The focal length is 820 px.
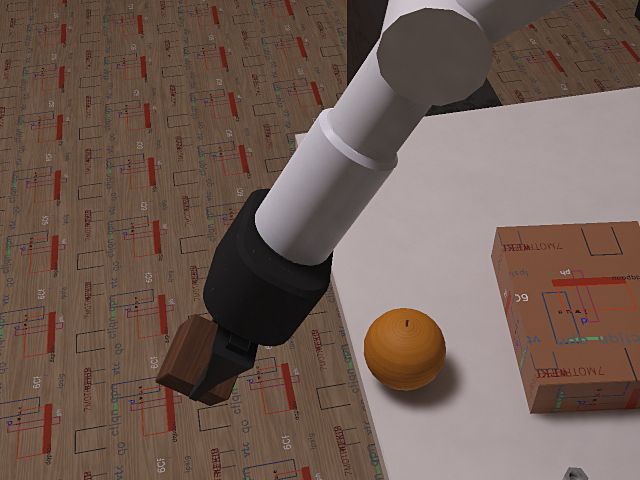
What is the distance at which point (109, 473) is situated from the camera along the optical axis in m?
1.653

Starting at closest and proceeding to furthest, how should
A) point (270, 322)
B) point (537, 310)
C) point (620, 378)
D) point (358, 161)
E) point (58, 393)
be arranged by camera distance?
point (358, 161), point (270, 322), point (620, 378), point (537, 310), point (58, 393)

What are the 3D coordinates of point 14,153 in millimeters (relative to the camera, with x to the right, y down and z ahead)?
(-872, -247, 2347)

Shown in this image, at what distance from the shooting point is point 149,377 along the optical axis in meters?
1.810

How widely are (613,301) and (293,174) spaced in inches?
20.69

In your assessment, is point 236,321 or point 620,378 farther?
point 620,378

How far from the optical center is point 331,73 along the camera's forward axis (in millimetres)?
2585

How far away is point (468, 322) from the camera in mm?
893

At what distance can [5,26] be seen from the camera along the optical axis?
2.813 meters

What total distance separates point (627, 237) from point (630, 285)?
0.071m

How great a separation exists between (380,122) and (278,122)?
2043 millimetres

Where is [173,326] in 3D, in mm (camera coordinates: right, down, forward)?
(-340, 201, 1906)

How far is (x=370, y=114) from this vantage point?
40.3 cm

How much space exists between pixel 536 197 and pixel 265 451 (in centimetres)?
89.9

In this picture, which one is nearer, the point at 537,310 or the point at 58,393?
the point at 537,310

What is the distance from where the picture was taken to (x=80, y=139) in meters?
2.385

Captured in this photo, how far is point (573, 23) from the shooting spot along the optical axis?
2.755m
